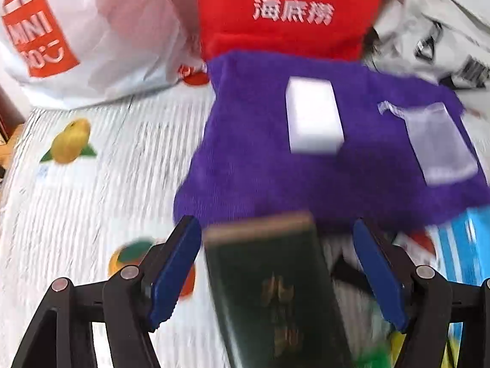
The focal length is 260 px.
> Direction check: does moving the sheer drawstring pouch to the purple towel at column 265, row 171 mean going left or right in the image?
Left
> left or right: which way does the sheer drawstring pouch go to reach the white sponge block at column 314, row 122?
Left
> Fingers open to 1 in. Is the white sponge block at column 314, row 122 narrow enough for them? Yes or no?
No
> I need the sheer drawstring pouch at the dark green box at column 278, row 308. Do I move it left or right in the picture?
Left
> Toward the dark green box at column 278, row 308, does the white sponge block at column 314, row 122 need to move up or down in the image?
Down
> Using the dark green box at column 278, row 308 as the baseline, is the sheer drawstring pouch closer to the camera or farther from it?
Farther
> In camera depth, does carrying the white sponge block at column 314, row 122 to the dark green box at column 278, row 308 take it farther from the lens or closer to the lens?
Closer
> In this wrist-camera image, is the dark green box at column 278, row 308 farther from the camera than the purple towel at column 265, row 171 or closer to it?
Closer
